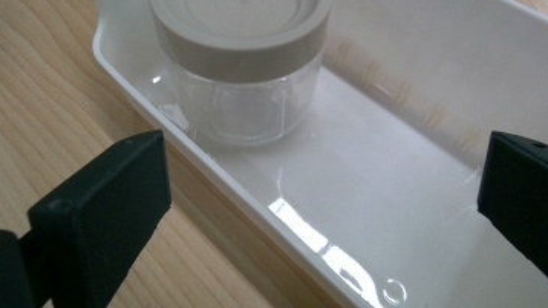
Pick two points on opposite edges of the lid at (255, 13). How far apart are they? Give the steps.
Actual span ≈ 6.9 cm
Endpoints: (155, 13), (326, 13)
Apparent span = 326 - 155 = 171 px
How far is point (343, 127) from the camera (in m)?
0.214
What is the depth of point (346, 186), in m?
0.192
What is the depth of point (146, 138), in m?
0.082
